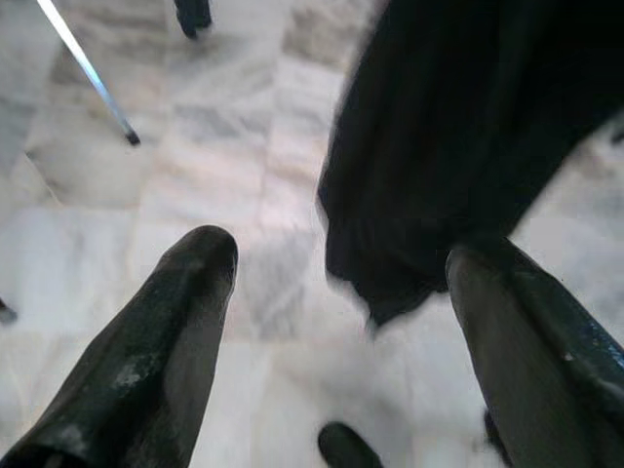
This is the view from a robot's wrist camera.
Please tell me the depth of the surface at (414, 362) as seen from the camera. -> 71.9 centimeters
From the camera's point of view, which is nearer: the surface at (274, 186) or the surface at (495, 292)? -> the surface at (495, 292)
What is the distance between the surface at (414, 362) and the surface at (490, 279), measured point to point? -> 69.3 centimeters
